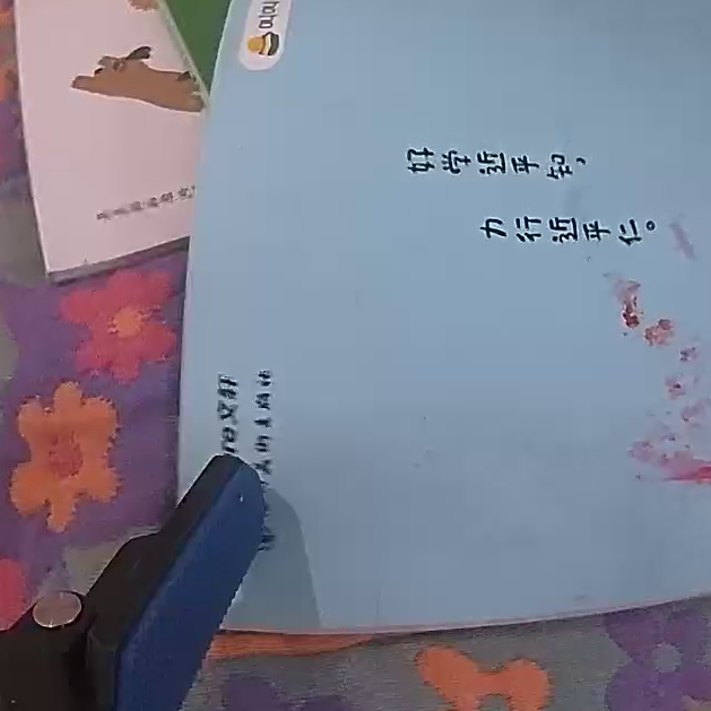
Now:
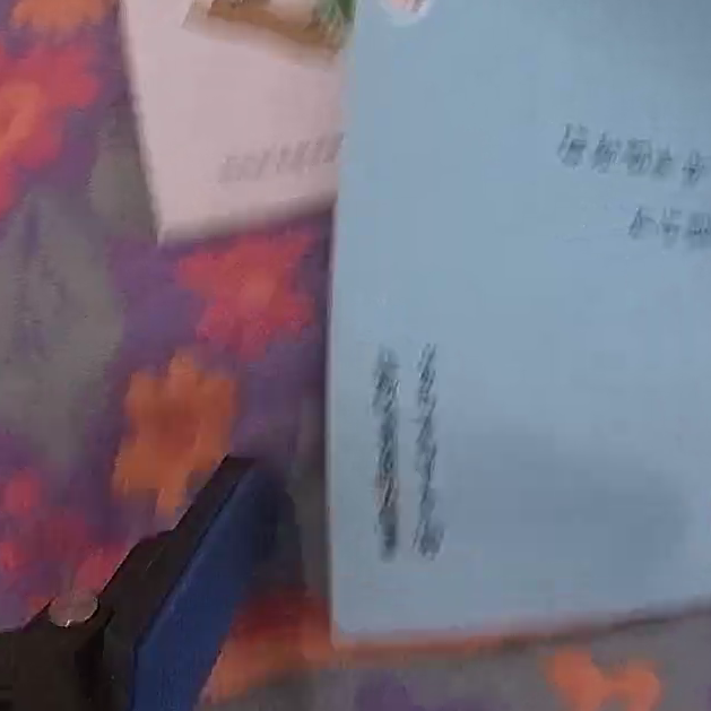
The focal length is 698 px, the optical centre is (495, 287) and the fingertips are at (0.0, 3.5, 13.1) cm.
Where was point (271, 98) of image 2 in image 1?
[143, 155]
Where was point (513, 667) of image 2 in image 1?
[379, 664]
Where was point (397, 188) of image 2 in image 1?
[250, 223]
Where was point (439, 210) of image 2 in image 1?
[289, 240]
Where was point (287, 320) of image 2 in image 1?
[154, 348]
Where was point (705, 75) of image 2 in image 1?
[565, 87]
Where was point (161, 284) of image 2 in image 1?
[47, 323]
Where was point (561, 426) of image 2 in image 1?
[413, 429]
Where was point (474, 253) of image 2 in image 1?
[321, 275]
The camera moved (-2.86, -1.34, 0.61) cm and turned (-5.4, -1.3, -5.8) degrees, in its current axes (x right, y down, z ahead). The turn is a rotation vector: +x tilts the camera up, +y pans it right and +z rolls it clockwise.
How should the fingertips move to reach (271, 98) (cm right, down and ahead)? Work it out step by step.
Same point in image 1: (143, 155)
Lens distortion: too large to triangulate
Depth ~ 14.3 cm
Right of the camera ~ -4.9 cm
Down from the camera ~ -4.1 cm
From the fingertips = (right, down, depth) - fingertips = (-4.9, -4.1, 14.3) - (0.0, 3.5, 13.1) = (-4.9, -7.6, 1.2) cm
If I closed now, would that point be between the fingertips? no
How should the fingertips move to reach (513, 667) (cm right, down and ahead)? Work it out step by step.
Same point in image 1: (379, 664)
Lens distortion: too large to triangulate
Depth ~ 11.9 cm
Right of the camera ~ 0.4 cm
Down from the camera ~ 7.2 cm
From the fingertips = (right, down, depth) - fingertips = (0.4, 7.2, 11.9) - (0.0, 3.5, 13.1) = (0.4, 3.7, -1.2) cm
If I closed now, would that point be between the fingertips? no
